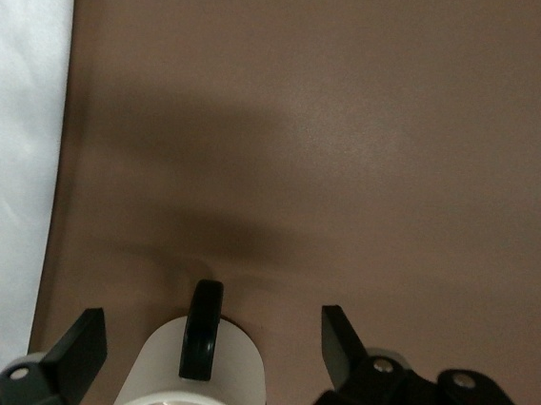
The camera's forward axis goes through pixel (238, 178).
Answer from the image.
Give the glossy black handle's coordinates in the camera frame, in millimeters, with axes x right, y down, z forward.
(-19, 82, 187)
vector from the fingertips to the white mug, camera axes (x right, y down, z forward), in millimeters?
(-11, 37, 17)
